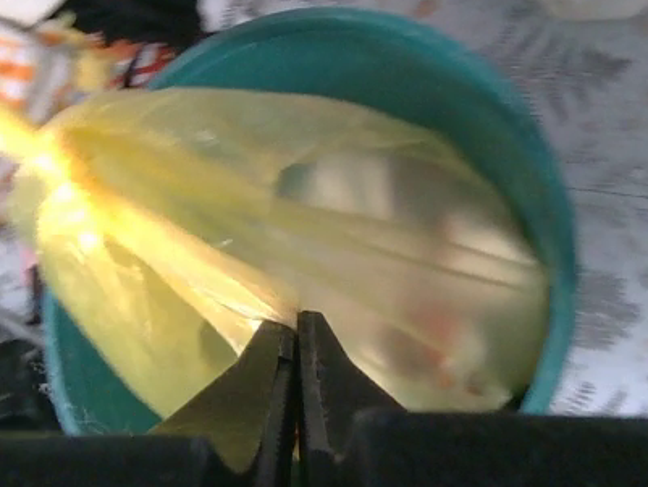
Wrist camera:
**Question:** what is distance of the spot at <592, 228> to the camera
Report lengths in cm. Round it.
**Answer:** Estimated at 48cm.

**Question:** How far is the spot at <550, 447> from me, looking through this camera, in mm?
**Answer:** Somewhere near 35mm.

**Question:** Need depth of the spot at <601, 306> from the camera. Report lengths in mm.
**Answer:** 467mm.

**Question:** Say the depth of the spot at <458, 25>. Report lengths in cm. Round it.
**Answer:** It's 56cm away.

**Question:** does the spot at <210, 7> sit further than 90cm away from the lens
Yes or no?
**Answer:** No

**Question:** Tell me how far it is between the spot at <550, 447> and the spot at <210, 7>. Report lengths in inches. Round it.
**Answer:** Somewhere around 26in.

